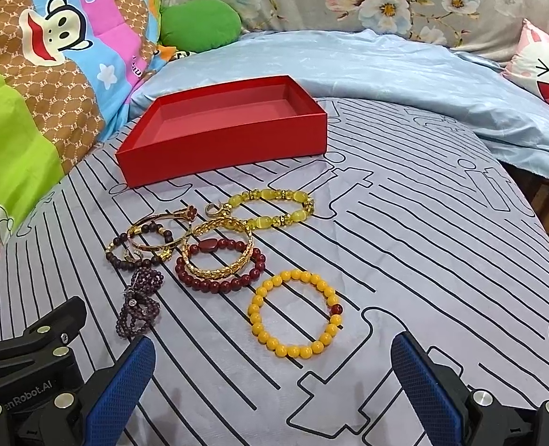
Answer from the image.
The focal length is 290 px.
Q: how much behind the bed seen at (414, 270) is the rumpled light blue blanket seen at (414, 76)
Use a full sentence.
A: Taking the bed seen at (414, 270) as the reference, the rumpled light blue blanket seen at (414, 76) is farther away by 0.348 m.
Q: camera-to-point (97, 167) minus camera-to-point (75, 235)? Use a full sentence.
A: Point (97, 167) is farther from the camera than point (75, 235) by 0.117 m.
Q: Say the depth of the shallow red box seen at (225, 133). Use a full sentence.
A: Along the camera's viewing axis, the shallow red box seen at (225, 133) is 0.295 m out.
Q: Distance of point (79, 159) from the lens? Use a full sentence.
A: The camera sees point (79, 159) at a depth of 0.435 m.
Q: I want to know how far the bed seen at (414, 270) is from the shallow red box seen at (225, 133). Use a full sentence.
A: The distance of the bed seen at (414, 270) from the shallow red box seen at (225, 133) is about 0.223 m.
